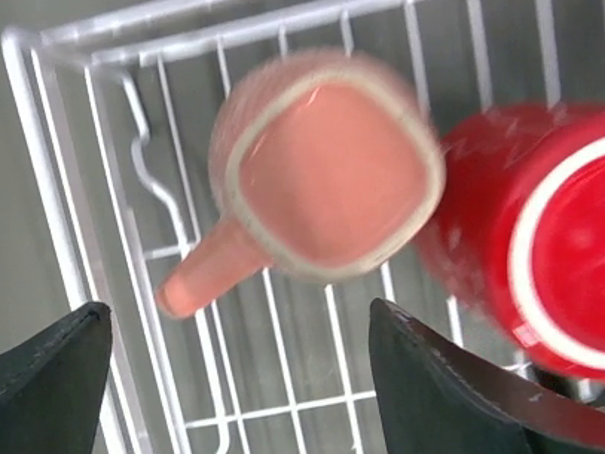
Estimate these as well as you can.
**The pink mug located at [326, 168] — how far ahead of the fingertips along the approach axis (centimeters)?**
2.6

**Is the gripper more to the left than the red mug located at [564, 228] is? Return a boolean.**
True

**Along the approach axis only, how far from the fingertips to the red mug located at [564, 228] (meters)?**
0.027

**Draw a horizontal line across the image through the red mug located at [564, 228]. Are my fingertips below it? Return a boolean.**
True

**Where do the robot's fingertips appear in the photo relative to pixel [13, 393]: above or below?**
Above

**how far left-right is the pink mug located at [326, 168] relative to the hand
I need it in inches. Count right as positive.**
0.9

